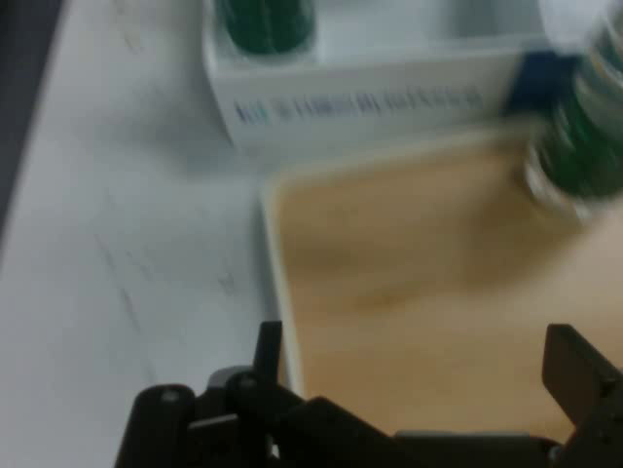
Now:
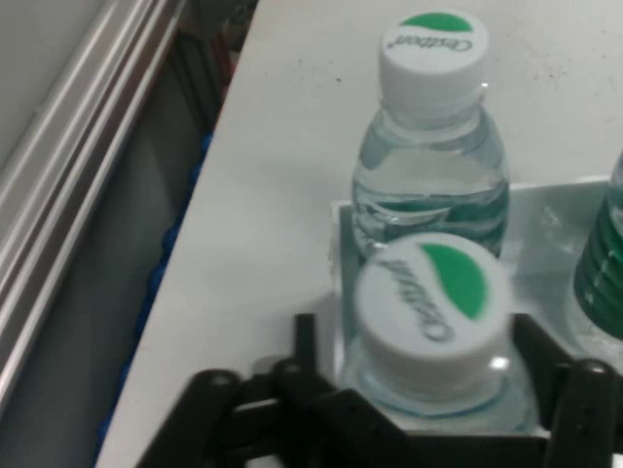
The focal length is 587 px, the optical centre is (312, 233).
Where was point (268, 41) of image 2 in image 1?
out of view
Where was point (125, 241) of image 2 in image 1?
out of view
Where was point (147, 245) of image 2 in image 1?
out of view
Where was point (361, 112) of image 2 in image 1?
out of view
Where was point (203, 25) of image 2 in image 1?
out of view
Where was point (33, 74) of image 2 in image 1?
out of view
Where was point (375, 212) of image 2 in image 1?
out of view
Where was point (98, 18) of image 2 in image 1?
out of view
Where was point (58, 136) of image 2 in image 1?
out of view
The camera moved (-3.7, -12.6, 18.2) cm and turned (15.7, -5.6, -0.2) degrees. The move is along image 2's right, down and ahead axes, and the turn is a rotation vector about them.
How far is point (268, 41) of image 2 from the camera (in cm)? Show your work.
Match in image 1: out of view, so can't triangulate
Estimated depth ≈ 51.1 cm
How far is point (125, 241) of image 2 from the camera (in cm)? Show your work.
Match in image 1: out of view, so can't triangulate
Estimated depth ≈ 68.1 cm
